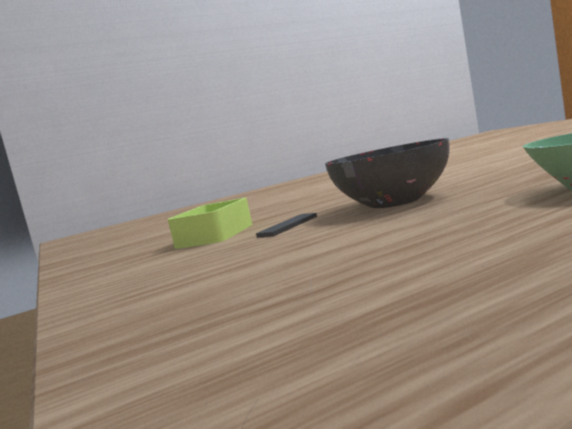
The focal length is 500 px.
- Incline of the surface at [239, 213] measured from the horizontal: 90 degrees
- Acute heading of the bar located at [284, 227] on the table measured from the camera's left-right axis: 54 degrees
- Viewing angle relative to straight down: 82 degrees
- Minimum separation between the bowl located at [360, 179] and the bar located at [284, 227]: 3 cm
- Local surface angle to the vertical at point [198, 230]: 0 degrees
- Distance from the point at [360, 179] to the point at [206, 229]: 14 cm
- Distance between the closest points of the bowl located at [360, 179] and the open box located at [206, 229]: 9 cm
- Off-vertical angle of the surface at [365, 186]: 32 degrees
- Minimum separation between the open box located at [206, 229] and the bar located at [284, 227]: 4 cm
